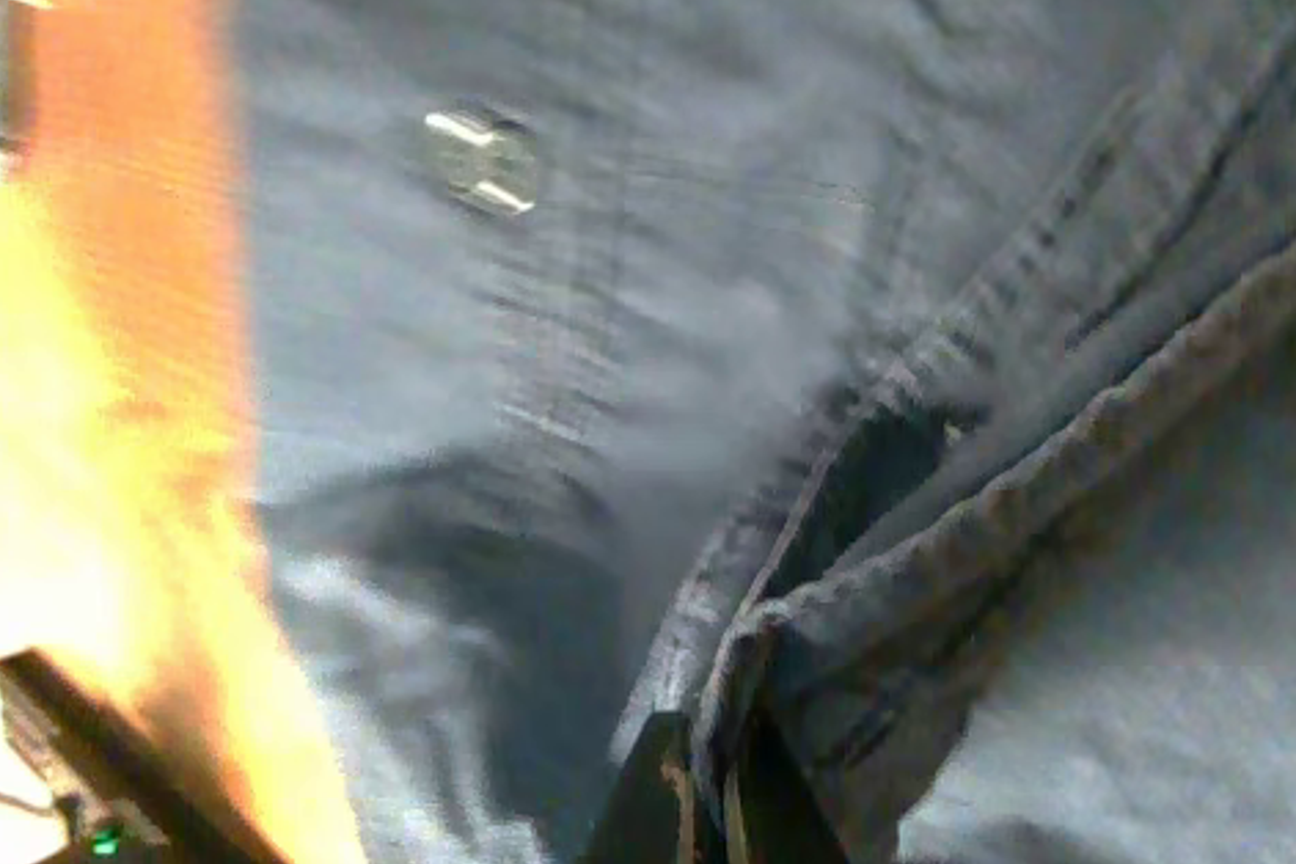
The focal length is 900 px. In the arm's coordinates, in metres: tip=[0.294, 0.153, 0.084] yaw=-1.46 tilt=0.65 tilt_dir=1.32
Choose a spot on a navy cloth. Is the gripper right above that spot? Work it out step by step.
Navy cloth: at (1154, 653)
Where the gripper would land: (967, 572)
Gap right in the picture ≈ 0.030 m
Gap up in the picture ≈ -0.011 m
Picture right, in the arm's axes = (cos(yaw), sin(yaw)) = (cos(-1.46), sin(-1.46)) = (0.111, -0.994)
Picture up, in the arm's axes = (-sin(yaw), cos(yaw)) = (0.994, 0.111)
Move = gap right · picture right + gap up · picture up = 0.030 · (0.111, -0.994) + (-0.011) · (0.994, 0.111) = (-0.008, -0.031) m
Target = tip + move = (0.294, 0.153) + (-0.008, -0.031) = (0.286, 0.122) m
Distance to move = √((-0.008)² + (-0.031)²) = 0.032 m
Lined up (within 0.02 m)? 0.032 ≥ 0.02, so no
